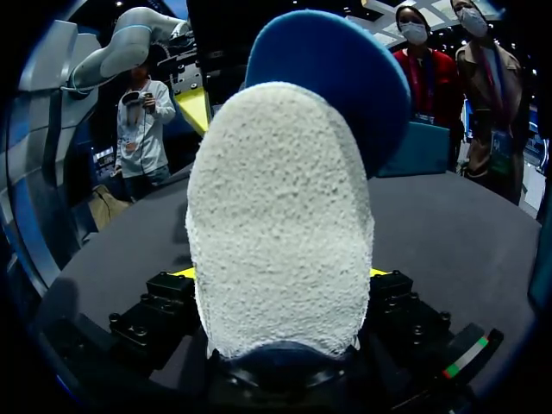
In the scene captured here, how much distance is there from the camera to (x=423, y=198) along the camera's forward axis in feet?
0.870

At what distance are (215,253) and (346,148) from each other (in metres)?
0.052

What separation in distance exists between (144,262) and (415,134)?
58.3 centimetres

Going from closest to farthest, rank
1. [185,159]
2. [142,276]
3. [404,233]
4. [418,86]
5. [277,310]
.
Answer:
[277,310], [142,276], [404,233], [418,86], [185,159]

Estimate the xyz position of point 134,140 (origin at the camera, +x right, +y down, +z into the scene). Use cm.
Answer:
(-95.6, -38.8, 87.5)

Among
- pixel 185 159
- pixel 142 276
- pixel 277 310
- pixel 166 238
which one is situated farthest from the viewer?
pixel 185 159

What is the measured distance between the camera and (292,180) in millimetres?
51

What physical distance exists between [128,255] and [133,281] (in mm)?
61

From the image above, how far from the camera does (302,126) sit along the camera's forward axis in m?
0.050

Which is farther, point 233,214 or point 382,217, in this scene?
point 382,217

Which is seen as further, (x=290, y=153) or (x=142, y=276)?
(x=142, y=276)

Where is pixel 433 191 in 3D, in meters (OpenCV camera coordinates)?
(0.328, -0.017, 0.290)

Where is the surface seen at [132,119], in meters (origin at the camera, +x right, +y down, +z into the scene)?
(-0.975, -0.525, 0.822)

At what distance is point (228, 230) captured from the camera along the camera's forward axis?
0.053 meters

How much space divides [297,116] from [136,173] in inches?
54.33

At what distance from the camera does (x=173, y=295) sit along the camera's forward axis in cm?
6.2

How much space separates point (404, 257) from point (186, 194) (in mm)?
418

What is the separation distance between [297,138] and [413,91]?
100.8 centimetres

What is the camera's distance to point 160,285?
2.46 inches

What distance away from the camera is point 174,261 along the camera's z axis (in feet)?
0.560

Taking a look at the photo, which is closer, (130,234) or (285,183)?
(285,183)

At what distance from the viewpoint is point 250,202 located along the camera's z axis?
52 millimetres

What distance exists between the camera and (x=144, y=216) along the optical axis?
0.282 meters
